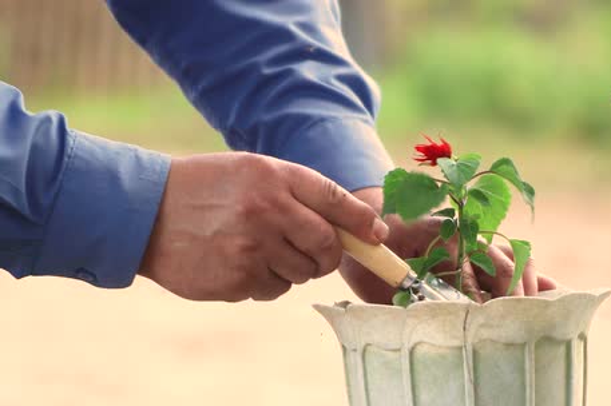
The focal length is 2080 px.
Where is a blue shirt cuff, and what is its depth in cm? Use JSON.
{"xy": [103, 211], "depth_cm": 156.4}
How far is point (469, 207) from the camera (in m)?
1.51
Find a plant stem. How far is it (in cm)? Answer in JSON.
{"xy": [460, 247], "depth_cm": 149.6}
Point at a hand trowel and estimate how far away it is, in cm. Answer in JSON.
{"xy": [397, 270], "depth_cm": 150.4}
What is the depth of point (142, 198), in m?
1.56
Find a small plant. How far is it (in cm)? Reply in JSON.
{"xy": [463, 210], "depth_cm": 149.9}
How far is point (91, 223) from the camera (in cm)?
156.9
